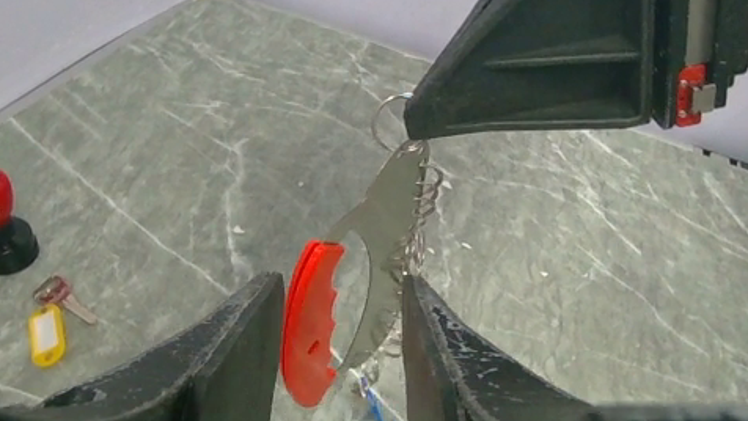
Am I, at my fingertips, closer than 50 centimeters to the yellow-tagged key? Yes
